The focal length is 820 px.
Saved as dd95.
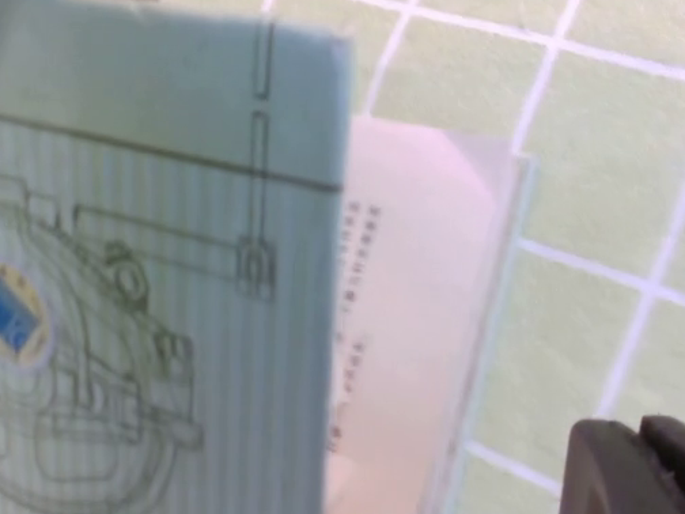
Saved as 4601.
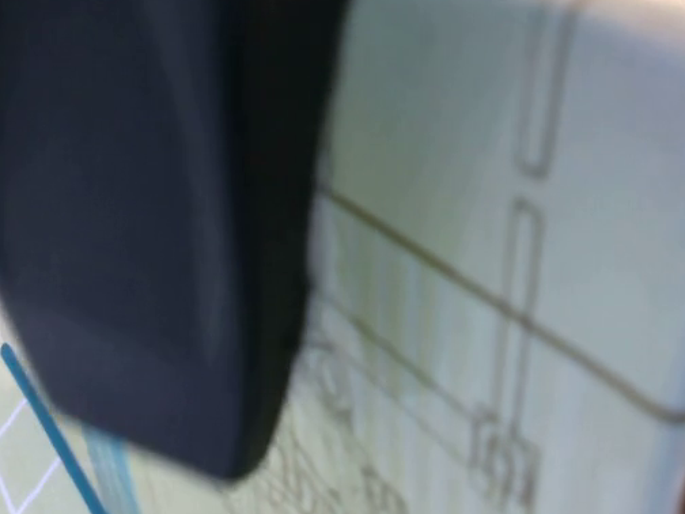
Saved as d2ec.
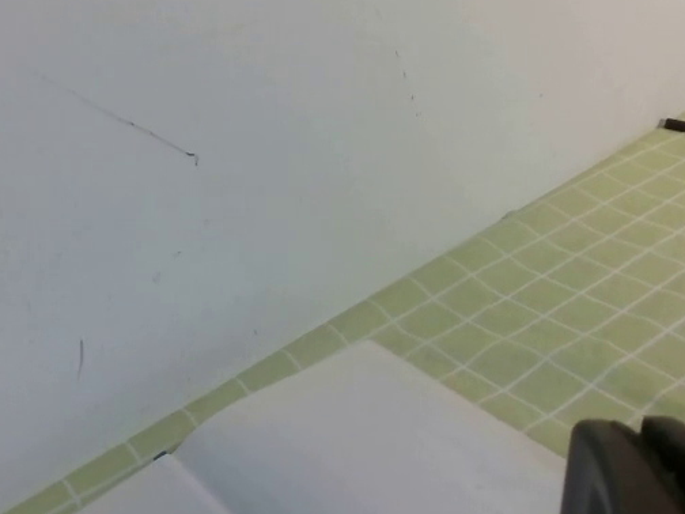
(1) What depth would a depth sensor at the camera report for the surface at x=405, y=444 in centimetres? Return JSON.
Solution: {"answer_cm": 56.8}
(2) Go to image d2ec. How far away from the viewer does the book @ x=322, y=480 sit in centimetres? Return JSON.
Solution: {"answer_cm": 54.3}
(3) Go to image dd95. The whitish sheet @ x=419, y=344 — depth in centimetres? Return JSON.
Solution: {"answer_cm": 20.4}
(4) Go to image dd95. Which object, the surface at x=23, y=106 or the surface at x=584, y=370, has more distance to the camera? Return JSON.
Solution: {"answer": "surface at x=584, y=370"}
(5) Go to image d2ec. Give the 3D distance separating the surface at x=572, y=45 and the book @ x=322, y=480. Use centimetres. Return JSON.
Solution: {"answer_cm": 51.7}
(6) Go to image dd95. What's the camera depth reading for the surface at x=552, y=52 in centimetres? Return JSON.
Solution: {"answer_cm": 24.1}
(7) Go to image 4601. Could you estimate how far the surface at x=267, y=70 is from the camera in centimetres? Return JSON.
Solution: {"answer_cm": 6.8}
